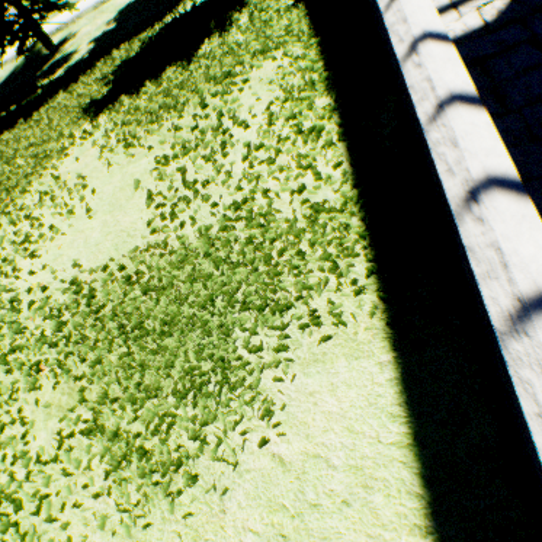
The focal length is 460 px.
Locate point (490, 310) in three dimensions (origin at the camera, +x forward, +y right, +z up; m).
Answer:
(2.36, 1.04, -0.21)

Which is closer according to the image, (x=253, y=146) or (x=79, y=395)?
(x=79, y=395)

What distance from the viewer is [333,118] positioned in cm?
536

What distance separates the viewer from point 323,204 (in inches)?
179

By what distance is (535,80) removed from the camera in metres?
4.27

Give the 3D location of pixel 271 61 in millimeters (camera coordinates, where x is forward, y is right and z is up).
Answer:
(7079, -53, 2947)

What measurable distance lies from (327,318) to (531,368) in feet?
5.69

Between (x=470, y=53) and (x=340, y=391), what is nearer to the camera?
(x=340, y=391)

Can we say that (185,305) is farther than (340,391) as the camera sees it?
Yes

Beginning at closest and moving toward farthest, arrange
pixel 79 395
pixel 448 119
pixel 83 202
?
pixel 448 119, pixel 79 395, pixel 83 202

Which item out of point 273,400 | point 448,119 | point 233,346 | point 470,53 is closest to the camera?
point 448,119

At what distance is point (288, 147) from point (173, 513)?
3.87 m

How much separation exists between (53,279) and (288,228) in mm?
3227

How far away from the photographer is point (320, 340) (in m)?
3.55

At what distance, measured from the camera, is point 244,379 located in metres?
3.59

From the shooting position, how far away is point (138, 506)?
328cm

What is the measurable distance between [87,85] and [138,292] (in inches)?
318

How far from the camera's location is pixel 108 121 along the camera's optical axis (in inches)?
330

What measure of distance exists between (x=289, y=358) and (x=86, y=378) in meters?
2.13

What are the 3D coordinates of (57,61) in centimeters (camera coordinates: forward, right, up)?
(1520, -700, 671)

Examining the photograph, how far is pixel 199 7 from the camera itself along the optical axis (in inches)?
442

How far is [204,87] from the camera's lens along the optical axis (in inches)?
292

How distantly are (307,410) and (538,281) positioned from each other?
1661mm
